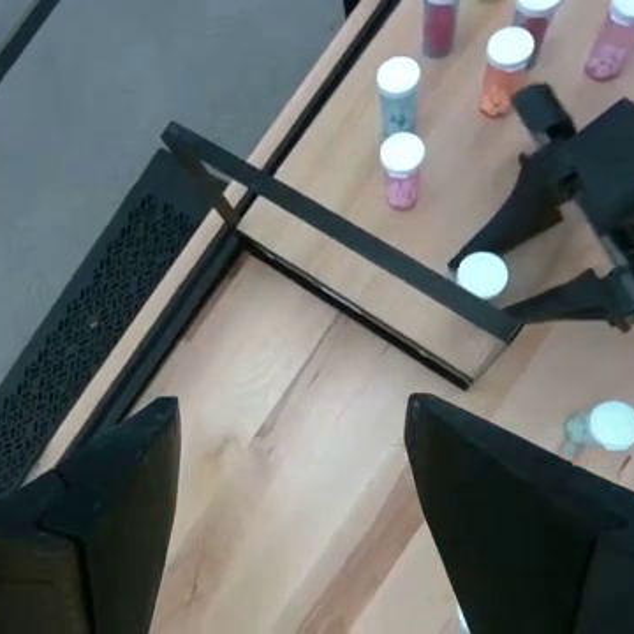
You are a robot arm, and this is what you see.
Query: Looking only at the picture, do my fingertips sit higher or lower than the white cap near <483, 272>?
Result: The fingertips are lower in the picture.
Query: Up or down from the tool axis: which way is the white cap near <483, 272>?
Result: Go down.
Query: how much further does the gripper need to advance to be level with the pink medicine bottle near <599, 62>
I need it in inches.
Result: Something like 12.4in.
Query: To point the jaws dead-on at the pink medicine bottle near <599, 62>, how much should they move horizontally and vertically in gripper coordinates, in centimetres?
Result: Go 22.7cm right and 9.0cm up.
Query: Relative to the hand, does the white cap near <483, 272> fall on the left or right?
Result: Right, that's it.
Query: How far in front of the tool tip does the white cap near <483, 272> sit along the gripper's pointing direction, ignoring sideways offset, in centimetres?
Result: Something like 21.0cm.
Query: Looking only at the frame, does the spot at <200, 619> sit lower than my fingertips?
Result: Yes.
